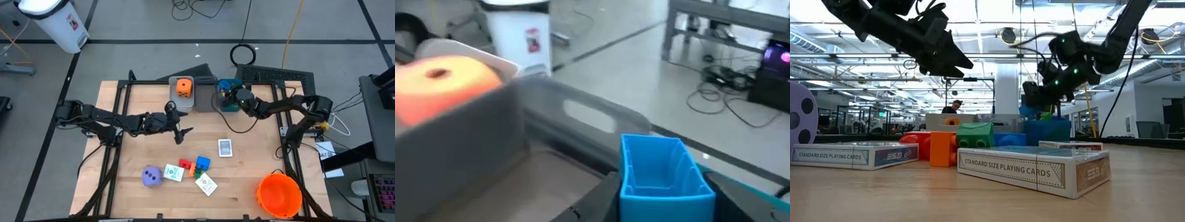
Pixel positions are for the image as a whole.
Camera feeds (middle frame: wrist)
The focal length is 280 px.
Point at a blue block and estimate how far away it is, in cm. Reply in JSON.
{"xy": [657, 189], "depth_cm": 13.6}
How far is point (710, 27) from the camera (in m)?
2.48
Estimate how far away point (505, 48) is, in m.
1.83
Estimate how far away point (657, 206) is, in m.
0.09
